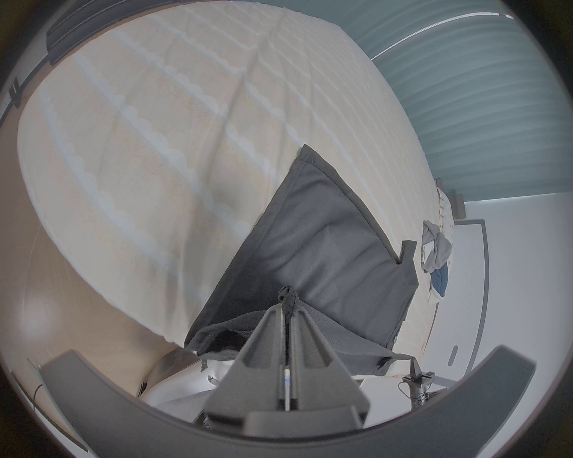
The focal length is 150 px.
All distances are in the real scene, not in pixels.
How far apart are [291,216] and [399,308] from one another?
45.5cm

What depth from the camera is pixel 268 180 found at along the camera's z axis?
17.9 cm

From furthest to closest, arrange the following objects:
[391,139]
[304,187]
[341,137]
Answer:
[391,139] > [341,137] > [304,187]

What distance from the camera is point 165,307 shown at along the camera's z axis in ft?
0.370

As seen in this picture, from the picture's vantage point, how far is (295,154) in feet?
0.664

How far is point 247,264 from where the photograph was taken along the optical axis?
0.156 meters

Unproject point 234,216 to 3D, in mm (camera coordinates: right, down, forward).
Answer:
(-53, -13, 156)

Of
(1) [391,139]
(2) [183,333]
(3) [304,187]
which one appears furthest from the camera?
(1) [391,139]

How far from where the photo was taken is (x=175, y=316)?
0.117 m

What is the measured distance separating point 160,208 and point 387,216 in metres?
0.430

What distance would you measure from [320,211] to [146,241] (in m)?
0.203

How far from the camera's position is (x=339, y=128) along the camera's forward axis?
26.3 centimetres

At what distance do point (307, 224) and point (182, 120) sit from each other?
190mm

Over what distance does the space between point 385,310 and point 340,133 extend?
0.418m

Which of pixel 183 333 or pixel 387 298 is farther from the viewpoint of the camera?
pixel 387 298

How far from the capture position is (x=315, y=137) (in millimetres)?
225

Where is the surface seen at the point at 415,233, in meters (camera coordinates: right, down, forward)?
(0.498, 0.018, 0.483)

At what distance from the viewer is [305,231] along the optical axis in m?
0.194

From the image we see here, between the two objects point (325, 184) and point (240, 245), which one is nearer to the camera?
point (240, 245)

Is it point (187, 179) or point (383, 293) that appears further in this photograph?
point (383, 293)

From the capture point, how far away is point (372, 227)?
0.928ft

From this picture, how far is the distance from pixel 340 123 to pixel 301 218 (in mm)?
232

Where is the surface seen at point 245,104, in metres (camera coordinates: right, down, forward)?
(-0.052, -0.163, 0.164)
